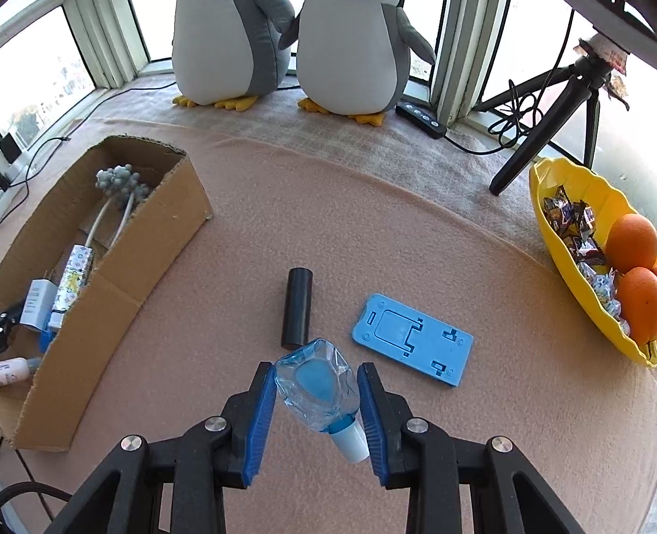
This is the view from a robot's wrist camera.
Operator: Of the black cylinder at (x=297, y=309) and point (x=292, y=166), which is a longer way from the camera?
Robot: point (x=292, y=166)
Operator: I need to know which is nearer the camera, the blue bottle at (x=319, y=392) or point (x=201, y=101).
Robot: blue bottle at (x=319, y=392)
Operator: Which is at a greater distance from the camera, the table at (x=539, y=415) or point (x=400, y=133)?
Robot: point (x=400, y=133)
Operator: Estimate how far from the lens point (x=470, y=253) is. Answer in m. No need to be exact. Leave out the unit.
Robot: 0.21
